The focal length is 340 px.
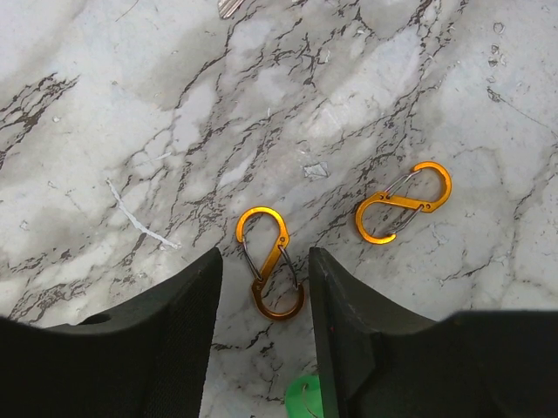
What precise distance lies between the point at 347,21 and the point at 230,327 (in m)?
0.155

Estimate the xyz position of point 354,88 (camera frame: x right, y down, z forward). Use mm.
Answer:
(35, -60, 163)

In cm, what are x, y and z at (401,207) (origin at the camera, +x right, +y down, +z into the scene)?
(5.6, -0.3, 16.1)

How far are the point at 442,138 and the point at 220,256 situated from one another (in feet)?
0.393

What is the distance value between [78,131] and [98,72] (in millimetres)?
28

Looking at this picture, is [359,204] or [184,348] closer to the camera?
[184,348]

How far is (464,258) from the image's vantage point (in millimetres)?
163

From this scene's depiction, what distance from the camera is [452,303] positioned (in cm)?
16.1

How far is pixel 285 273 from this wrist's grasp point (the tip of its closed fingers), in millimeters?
14

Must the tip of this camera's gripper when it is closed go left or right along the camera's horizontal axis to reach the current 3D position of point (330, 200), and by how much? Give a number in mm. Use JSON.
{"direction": "right", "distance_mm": 29}

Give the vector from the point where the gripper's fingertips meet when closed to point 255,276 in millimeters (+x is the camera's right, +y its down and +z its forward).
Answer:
(-5, 10, 4)

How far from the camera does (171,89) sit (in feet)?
0.509

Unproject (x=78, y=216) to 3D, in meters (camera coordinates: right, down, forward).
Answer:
(-0.089, 0.001, 0.148)

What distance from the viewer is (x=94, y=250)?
14.8 cm

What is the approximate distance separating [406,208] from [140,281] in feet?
0.410

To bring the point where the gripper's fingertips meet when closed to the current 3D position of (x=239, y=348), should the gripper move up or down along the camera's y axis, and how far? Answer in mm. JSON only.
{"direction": "down", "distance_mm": 41}

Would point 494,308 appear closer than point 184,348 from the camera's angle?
No

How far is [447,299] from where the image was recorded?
0.528 ft

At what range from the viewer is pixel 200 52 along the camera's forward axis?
0.157 metres

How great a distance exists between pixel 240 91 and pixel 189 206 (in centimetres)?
5.8

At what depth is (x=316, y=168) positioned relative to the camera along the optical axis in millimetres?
159

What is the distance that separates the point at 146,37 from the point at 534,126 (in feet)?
0.636

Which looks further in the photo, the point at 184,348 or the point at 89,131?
the point at 89,131

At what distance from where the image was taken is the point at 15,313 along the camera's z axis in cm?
14.4

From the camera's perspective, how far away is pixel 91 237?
5.83 inches
